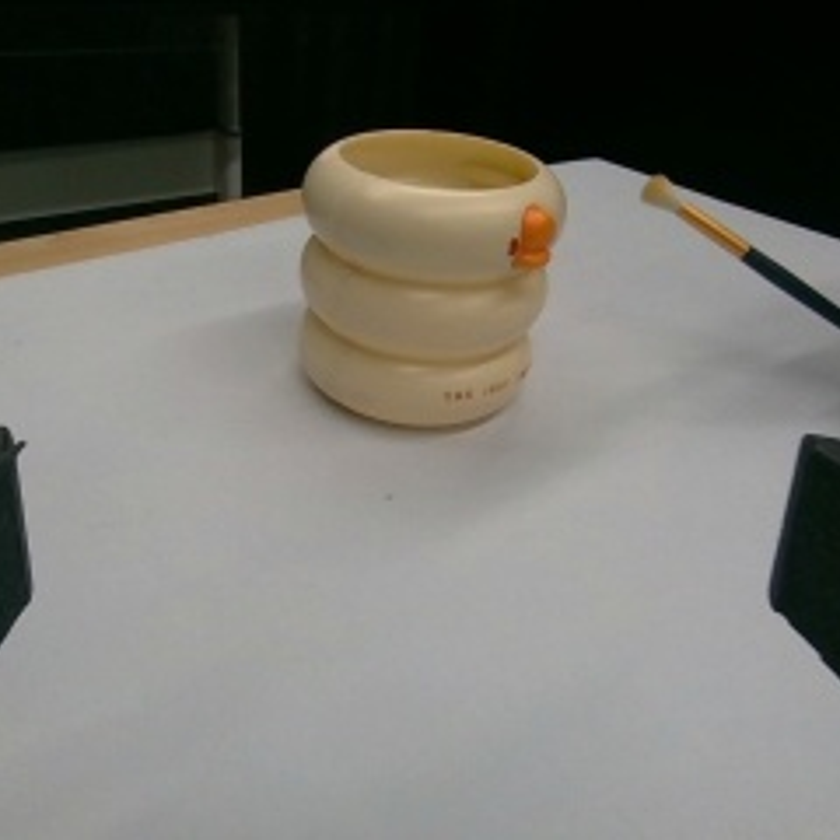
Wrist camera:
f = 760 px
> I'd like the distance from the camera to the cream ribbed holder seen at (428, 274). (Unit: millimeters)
273 mm
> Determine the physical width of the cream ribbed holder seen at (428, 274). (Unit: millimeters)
96 mm
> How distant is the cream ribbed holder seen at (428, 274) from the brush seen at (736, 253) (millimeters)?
163 mm
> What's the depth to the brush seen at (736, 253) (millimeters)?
339 mm
